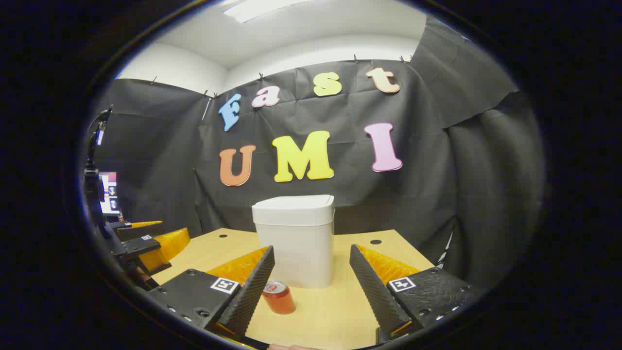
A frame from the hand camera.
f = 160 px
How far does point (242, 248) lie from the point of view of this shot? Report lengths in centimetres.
I'd estimate 63.8 centimetres.
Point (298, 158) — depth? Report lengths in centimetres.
Roughly 88.2 centimetres from the viewpoint.
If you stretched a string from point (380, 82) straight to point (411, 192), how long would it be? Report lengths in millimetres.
Around 790 millimetres.
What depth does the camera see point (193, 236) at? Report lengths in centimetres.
Point (193, 236) sits about 89.5 centimetres away.
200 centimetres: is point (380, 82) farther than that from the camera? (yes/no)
no
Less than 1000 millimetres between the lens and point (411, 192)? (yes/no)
yes
